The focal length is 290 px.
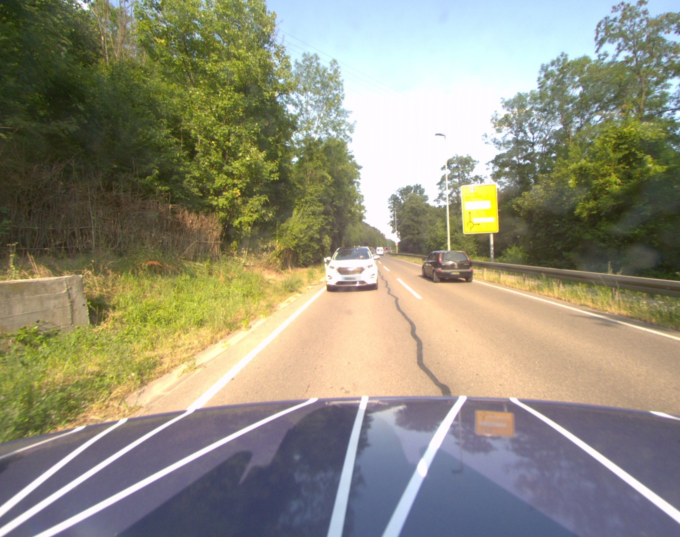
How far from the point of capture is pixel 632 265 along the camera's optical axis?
9649 mm

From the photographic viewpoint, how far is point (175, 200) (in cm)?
1039

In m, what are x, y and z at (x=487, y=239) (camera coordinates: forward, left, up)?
(37.06, -19.99, 3.94)

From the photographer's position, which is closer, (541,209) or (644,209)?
(644,209)

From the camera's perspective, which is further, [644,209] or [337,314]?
[644,209]

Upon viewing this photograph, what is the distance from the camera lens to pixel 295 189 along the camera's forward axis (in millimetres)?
24526

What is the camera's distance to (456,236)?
3509cm

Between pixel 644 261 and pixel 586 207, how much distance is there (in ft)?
10.3

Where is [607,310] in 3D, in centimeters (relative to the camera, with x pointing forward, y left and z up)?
(618, -618, -98)

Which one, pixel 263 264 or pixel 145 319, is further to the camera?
pixel 263 264

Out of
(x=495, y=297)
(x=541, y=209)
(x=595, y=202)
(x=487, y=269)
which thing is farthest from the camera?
(x=541, y=209)

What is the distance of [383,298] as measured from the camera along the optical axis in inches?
386

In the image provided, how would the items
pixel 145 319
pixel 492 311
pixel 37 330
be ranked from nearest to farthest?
pixel 37 330 → pixel 145 319 → pixel 492 311

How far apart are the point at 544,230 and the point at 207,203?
16760mm

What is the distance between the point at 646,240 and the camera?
30.4 feet

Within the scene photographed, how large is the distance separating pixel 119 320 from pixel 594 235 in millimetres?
15323

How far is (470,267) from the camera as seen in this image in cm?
878

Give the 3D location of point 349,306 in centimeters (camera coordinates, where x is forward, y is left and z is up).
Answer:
(853, -32, -109)

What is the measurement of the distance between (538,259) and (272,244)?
50.4 feet

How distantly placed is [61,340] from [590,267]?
17346 millimetres

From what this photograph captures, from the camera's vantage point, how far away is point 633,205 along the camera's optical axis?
373 inches

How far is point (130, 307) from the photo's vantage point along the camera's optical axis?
21.6 feet

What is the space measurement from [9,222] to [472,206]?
67.5 ft
